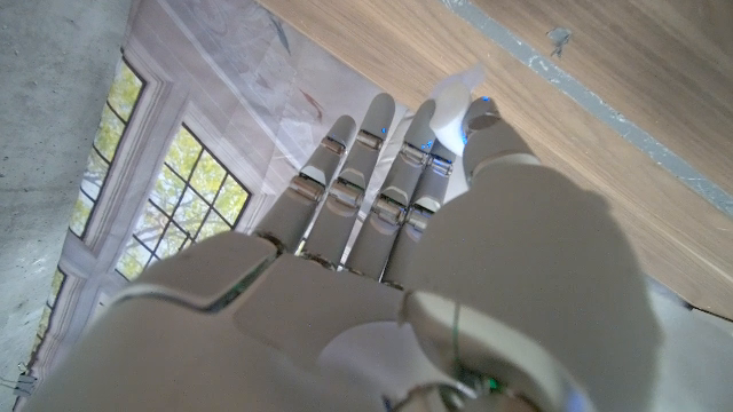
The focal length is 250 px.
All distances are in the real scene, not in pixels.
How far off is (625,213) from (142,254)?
804mm

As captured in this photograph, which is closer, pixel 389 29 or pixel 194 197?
pixel 389 29

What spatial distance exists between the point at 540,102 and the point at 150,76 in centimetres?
59.8

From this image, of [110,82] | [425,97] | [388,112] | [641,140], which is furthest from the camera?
[110,82]

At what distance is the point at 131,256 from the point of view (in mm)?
486

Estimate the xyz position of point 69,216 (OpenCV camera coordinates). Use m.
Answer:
(-0.574, 0.004, 0.485)

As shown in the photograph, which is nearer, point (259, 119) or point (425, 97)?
point (425, 97)

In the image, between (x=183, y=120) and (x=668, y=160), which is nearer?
(x=668, y=160)

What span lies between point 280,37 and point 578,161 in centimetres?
48.9

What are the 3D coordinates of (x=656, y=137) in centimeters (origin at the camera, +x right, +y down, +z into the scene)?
(24.2, -6.0, 21.6)

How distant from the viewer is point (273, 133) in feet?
1.487

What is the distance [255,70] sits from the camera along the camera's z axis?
0.444 m

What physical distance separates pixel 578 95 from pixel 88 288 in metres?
0.818

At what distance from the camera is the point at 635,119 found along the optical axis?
21.1 centimetres

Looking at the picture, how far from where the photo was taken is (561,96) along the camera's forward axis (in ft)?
0.773

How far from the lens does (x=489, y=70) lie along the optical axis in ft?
0.845

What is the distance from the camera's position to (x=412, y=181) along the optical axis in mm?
126

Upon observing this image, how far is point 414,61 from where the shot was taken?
323 millimetres

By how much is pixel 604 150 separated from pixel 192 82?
0.602 meters

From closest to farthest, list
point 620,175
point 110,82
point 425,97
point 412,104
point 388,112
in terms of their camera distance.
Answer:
point 388,112 < point 620,175 < point 425,97 < point 412,104 < point 110,82

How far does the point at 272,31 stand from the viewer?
1.449 ft

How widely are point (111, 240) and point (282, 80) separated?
43.0 cm

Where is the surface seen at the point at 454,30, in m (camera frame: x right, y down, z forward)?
(0.077, -0.159, 0.238)
